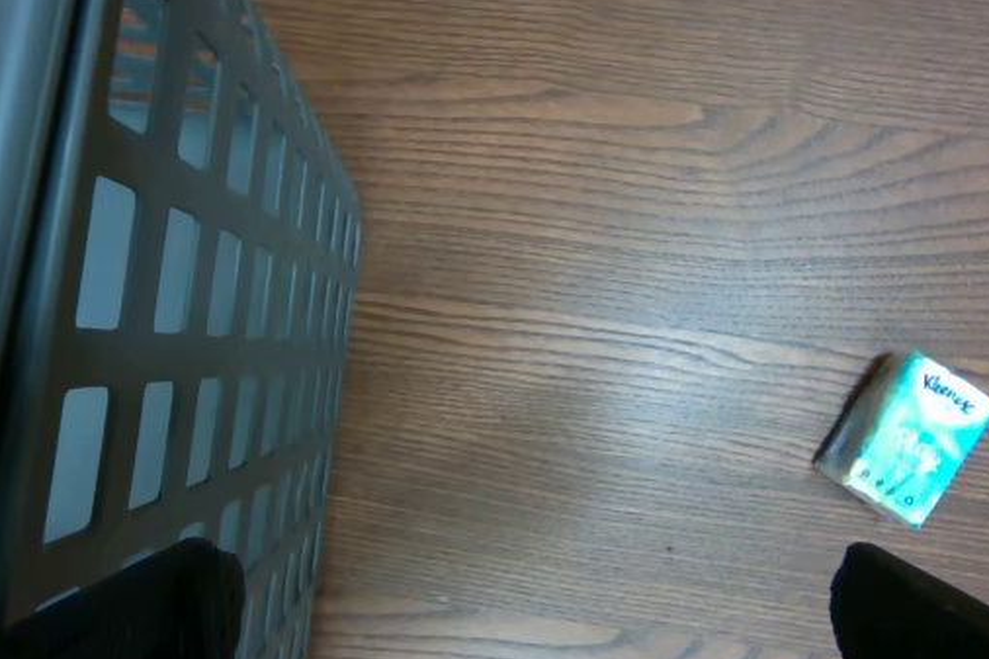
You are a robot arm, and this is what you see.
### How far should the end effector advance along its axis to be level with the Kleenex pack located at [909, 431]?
7.3 in forward.

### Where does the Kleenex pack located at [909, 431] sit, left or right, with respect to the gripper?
I'd say right.

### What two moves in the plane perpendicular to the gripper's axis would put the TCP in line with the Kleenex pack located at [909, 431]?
It's 7.2 in right and 4.0 in down in the gripper's frame.

